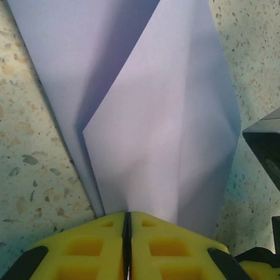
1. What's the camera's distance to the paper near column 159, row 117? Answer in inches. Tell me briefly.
Roughly 3.9 inches from the viewpoint.
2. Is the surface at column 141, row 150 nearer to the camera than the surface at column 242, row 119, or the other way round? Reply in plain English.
The surface at column 141, row 150, by the look of it.
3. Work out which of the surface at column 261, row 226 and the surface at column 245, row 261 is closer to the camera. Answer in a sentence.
The surface at column 245, row 261 is closer to the camera.
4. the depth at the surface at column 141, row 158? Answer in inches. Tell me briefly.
3.7 inches, roughly.
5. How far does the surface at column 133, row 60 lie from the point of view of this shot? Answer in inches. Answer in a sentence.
The depth is 3.6 inches.
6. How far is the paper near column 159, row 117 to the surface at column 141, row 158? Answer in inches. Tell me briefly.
~0.8 inches
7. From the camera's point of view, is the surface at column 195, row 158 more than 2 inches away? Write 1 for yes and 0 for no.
1
